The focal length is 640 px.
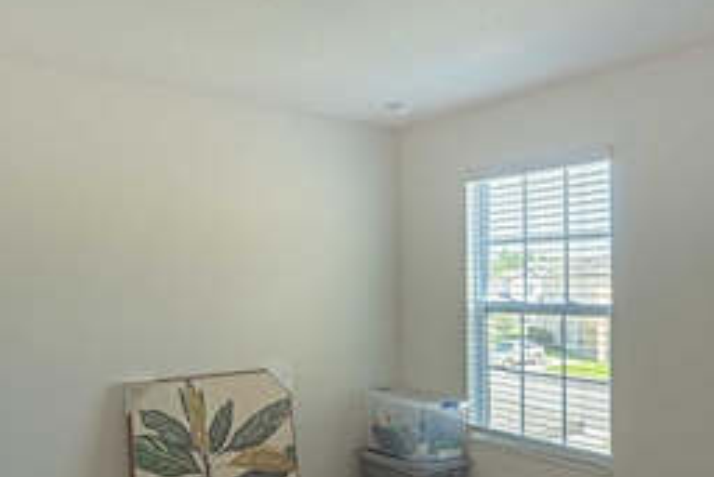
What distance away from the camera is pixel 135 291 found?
3.35 m

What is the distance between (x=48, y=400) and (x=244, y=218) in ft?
4.54

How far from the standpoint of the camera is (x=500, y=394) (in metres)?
3.61

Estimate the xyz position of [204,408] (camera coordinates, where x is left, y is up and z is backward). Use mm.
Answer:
(801, -937, -3398)

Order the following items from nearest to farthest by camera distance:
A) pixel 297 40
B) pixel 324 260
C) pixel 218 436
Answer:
pixel 297 40, pixel 218 436, pixel 324 260

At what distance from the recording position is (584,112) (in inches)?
129

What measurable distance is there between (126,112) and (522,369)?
249 centimetres

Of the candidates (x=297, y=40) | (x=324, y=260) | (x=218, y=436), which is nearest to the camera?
(x=297, y=40)

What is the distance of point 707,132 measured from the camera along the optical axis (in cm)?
276

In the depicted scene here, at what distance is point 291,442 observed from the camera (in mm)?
3602

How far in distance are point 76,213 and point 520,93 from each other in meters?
2.37

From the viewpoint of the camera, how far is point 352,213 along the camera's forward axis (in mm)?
4175

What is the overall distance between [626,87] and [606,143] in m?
0.26

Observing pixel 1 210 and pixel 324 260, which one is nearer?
pixel 1 210

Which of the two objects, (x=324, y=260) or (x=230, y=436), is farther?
(x=324, y=260)

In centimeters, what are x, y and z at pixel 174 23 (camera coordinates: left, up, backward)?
(70, 81, -269)

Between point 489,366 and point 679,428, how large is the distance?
118cm

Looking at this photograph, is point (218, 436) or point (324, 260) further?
point (324, 260)

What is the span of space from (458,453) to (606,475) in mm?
919

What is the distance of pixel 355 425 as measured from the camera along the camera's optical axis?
13.2 ft

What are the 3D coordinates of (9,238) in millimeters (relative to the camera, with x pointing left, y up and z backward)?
(1554, -31, -3011)

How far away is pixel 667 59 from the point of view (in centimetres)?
293

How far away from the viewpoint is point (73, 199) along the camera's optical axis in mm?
3201
